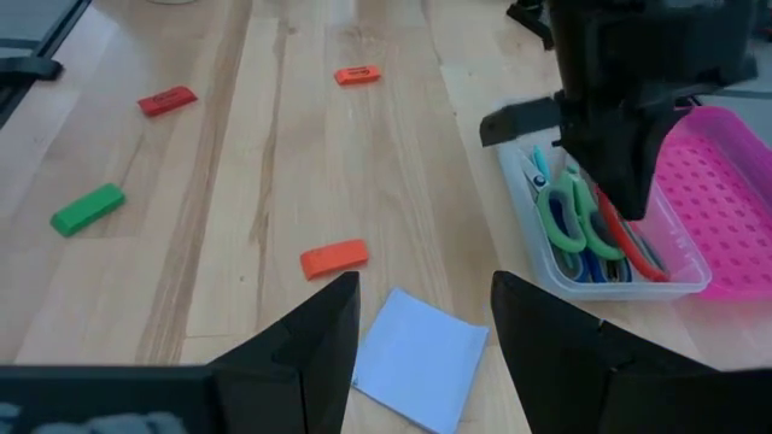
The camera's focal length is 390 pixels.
Q: For the gripper to line up with the red eraser at 157,104, what vertical move in the tool frame is needed?
A: 2.9 centimetres up
Q: How far is the thin green eraser at 98,204 from my fingertips?
A: ~30.1 centimetres
Q: Which way to the scissors at 639,251 from the tool tip, left or right?
A: right
Q: How far forward until the jaws are level with the scissors at 639,251?
A: ~16.9 centimetres
Q: What forward advance puts the fingertips level with the red eraser at 157,104?
A: ~28.7 centimetres
Q: remaining fingertip advance to the pale blue notepad?
A: ~12.3 centimetres
